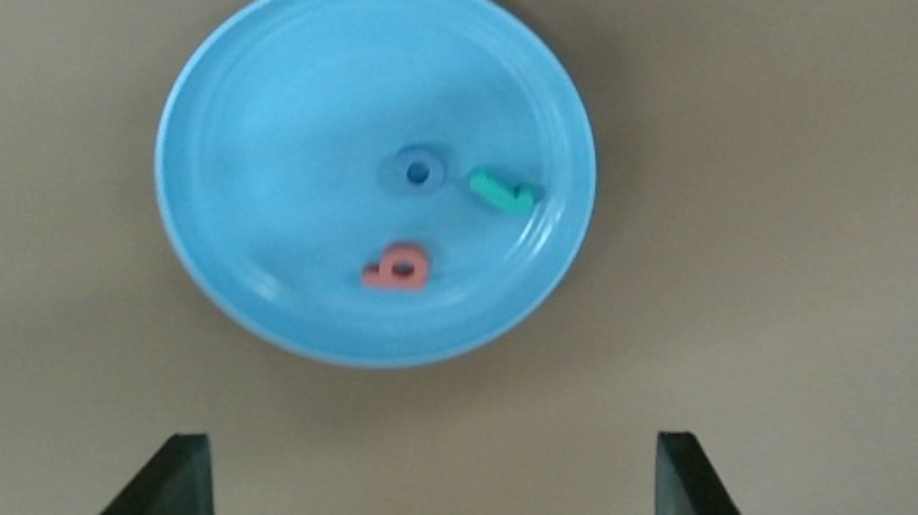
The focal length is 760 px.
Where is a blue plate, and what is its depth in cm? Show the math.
Location: (329, 127)
Endpoints: (156, 169), (594, 169)
Apparent size = 594 - 156 = 438 px
Actual size ≈ 19.5 cm
Distance = focal length · actual size / apparent size = 760 · 19.5 / 438 = 33.8 cm
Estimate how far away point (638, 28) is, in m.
0.346
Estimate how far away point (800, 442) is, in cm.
45.5
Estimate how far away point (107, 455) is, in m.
0.414
